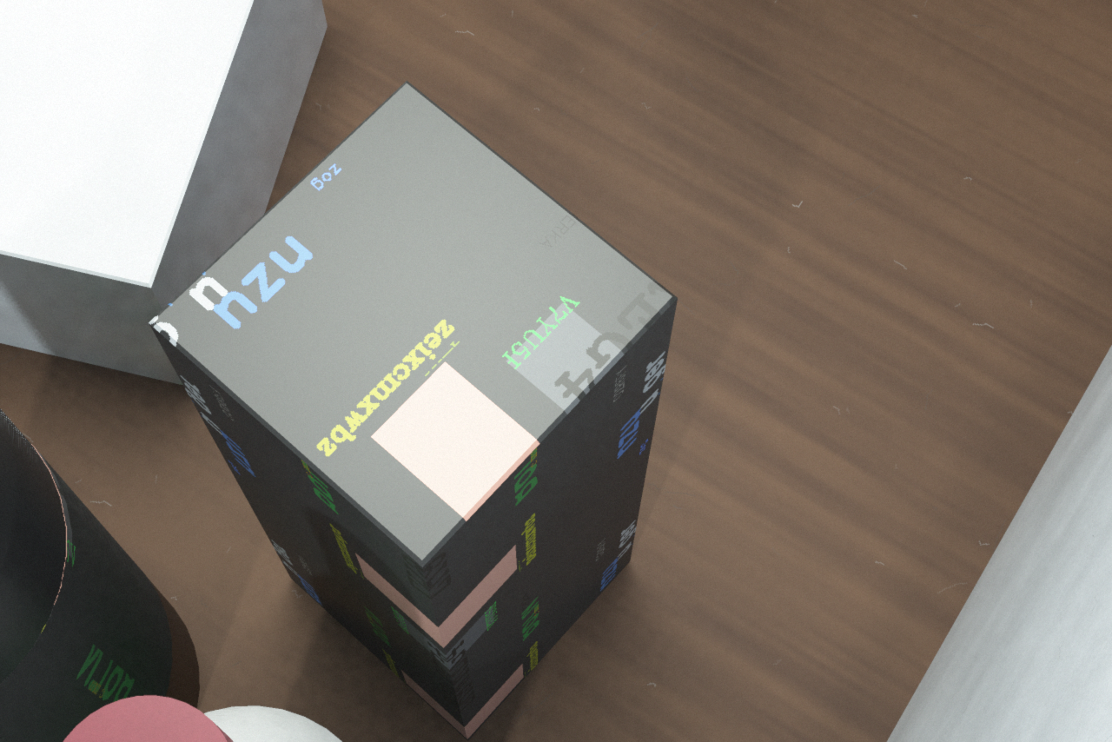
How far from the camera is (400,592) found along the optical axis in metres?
0.359

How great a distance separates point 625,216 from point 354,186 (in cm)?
22.9

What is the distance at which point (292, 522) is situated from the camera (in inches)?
15.85

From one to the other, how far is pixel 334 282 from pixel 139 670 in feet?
0.490

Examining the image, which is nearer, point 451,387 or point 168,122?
point 451,387

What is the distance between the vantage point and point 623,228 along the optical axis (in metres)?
0.555

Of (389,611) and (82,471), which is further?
(82,471)

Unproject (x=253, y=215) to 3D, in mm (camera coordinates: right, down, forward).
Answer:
(-96, -49, 543)

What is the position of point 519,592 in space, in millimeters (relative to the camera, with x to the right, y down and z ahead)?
(-9, 52, 403)

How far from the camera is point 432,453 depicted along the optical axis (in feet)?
1.041

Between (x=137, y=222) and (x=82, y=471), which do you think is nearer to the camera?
(x=137, y=222)

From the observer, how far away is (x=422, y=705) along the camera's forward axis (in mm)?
499

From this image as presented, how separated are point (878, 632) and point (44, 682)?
0.249 metres

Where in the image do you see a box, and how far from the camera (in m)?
[432,400], 0.321 m

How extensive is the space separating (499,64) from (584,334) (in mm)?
270

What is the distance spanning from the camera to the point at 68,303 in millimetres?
488

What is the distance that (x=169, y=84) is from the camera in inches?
18.97

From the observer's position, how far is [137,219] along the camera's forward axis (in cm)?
46.7
